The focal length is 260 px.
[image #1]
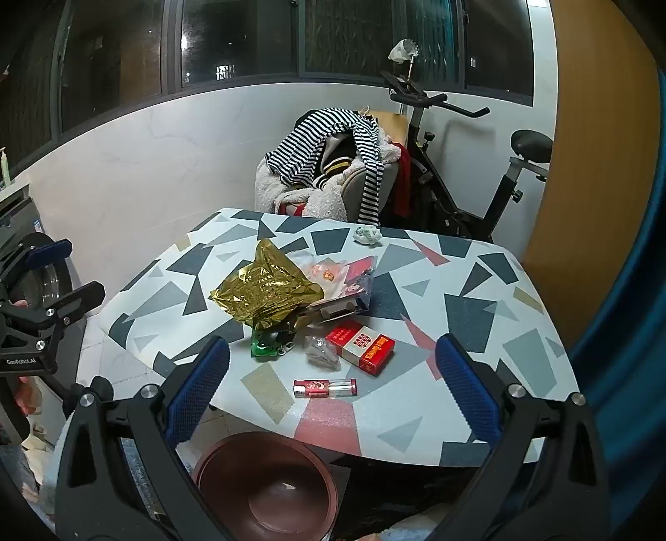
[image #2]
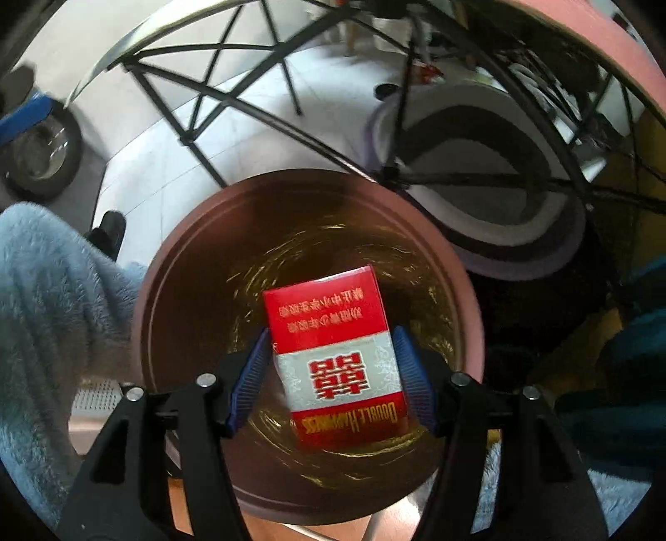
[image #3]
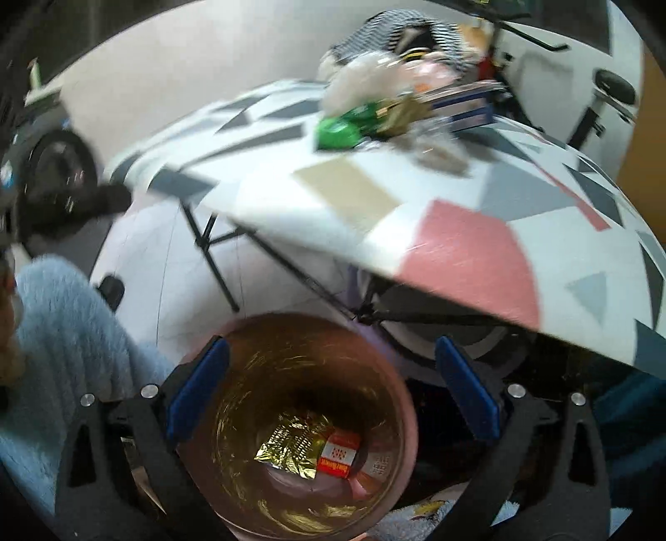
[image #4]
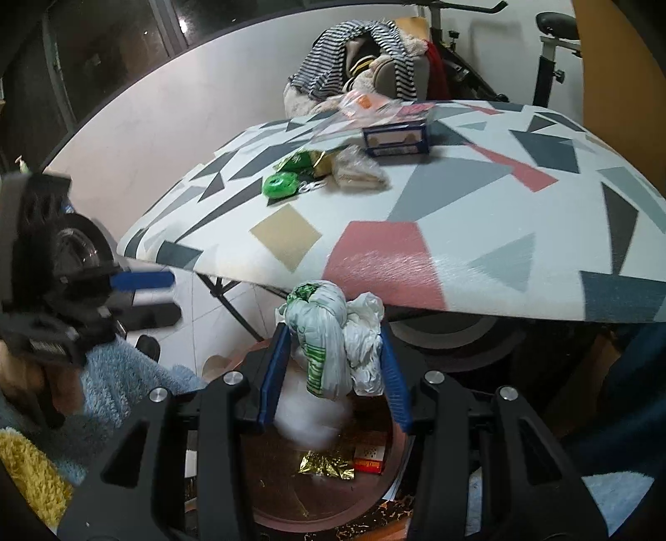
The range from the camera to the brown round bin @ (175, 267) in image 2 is 192 millimetres.
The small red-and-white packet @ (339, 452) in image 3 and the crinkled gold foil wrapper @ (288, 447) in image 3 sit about 90 millimetres from each other.
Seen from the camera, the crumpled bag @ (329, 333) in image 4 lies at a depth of 109 millimetres.
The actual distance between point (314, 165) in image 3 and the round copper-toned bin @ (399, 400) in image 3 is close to 221 millimetres.
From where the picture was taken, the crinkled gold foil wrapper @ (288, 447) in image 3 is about 359 millimetres away.
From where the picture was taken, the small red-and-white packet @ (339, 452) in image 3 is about 357 millimetres away.
